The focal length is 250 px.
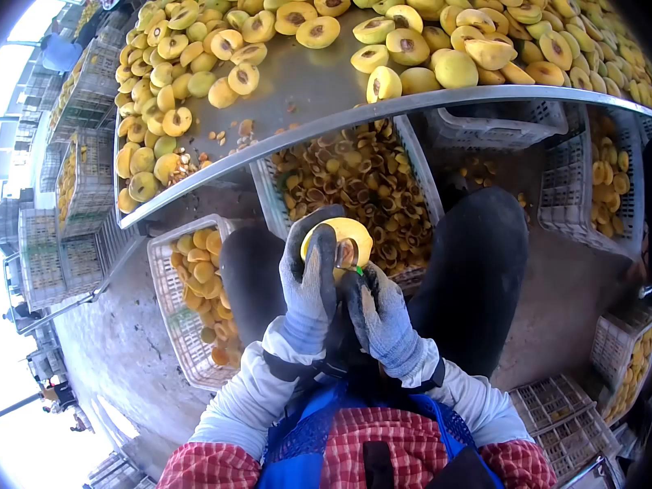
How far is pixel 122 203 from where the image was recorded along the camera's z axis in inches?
16.99

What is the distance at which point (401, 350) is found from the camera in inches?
9.39

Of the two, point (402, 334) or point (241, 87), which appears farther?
point (241, 87)

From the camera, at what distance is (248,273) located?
0.397 meters

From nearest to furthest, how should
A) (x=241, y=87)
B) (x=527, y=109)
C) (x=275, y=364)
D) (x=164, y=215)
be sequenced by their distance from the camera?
1. (x=275, y=364)
2. (x=241, y=87)
3. (x=527, y=109)
4. (x=164, y=215)

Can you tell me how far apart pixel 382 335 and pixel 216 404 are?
24.0 cm

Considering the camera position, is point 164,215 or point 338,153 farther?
point 164,215

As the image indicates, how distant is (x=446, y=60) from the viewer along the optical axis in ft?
0.784

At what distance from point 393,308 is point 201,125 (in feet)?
1.586

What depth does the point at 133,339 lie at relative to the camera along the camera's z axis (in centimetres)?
121.9

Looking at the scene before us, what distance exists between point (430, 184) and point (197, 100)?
51.8cm

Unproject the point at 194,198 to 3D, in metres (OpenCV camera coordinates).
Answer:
(-0.544, -0.193, 0.924)

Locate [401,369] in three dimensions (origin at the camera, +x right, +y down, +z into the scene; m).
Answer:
(0.084, 0.136, 0.240)

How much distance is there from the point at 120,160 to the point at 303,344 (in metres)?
0.555

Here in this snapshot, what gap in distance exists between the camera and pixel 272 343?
0.250m

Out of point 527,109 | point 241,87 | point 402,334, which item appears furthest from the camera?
point 527,109

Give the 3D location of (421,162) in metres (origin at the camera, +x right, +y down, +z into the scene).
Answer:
(0.182, -0.157, 0.436)

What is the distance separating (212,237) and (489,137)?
783 millimetres

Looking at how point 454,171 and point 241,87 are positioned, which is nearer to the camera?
point 241,87

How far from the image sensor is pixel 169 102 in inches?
15.63

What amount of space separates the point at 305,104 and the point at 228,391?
0.441m

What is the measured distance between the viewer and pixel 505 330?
26.6cm

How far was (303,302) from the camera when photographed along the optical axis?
0.236 metres
